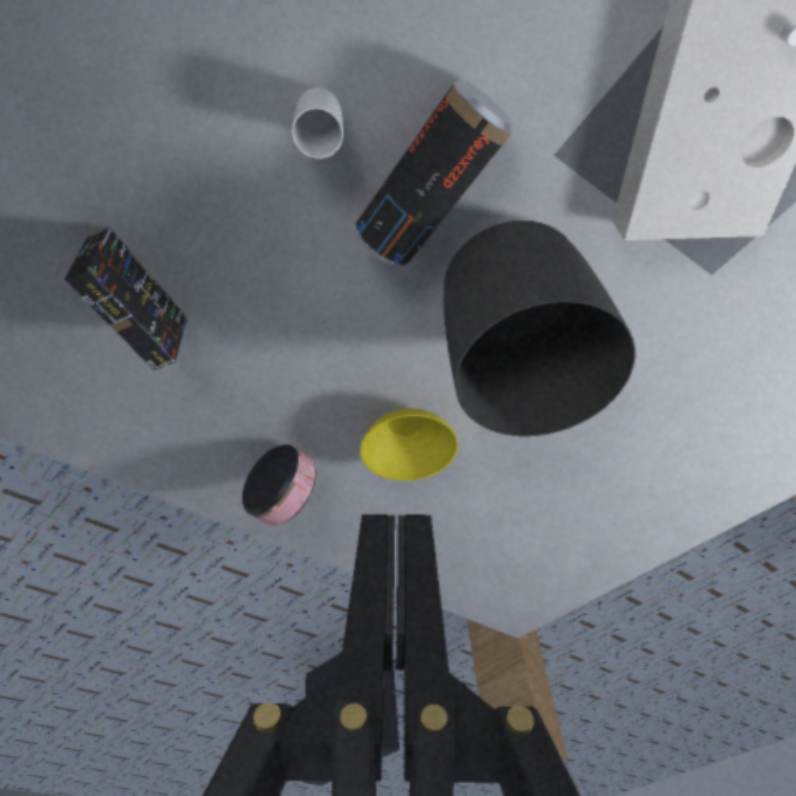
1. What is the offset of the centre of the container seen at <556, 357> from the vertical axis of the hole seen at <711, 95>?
Approximately 206 mm.
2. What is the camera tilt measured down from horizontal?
Approximately 46°.
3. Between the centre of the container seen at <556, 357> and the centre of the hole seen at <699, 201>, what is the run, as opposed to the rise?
Approximately 161 mm.
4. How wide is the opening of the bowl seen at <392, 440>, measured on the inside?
Approximately 100 mm.
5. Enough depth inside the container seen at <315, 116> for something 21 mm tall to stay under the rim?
Yes.
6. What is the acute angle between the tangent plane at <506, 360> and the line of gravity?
Approximately 5°.
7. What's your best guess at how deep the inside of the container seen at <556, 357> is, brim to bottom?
Approximately 120 mm.
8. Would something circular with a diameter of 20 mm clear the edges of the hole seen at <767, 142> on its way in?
Yes.
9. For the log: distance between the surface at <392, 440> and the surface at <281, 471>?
Approximately 126 mm.
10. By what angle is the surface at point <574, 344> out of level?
Approximately 86°.
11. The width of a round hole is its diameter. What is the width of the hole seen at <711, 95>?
Approximately 11 mm.
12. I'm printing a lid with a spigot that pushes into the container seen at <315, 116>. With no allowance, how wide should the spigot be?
Approximately 32 mm.
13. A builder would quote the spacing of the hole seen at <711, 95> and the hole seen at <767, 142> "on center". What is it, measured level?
Approximately 66 mm.
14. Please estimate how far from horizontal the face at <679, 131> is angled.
Approximately 0°.
